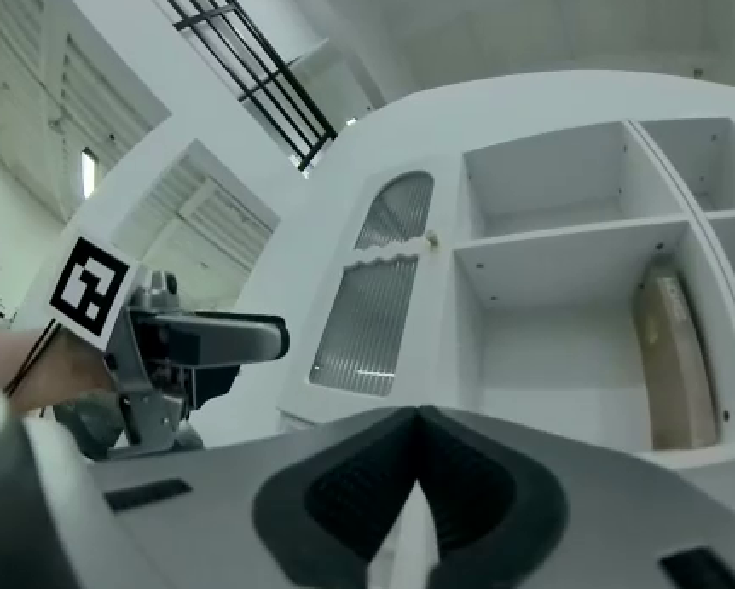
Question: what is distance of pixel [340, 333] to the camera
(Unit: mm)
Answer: I'd estimate 471 mm.

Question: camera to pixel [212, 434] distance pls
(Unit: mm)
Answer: That's 1030 mm.

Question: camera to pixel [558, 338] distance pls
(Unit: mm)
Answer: Its depth is about 447 mm.

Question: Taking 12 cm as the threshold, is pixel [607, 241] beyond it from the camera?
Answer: Yes.

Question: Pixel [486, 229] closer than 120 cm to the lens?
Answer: Yes.

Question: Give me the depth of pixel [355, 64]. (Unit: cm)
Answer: Looks like 274.4 cm.

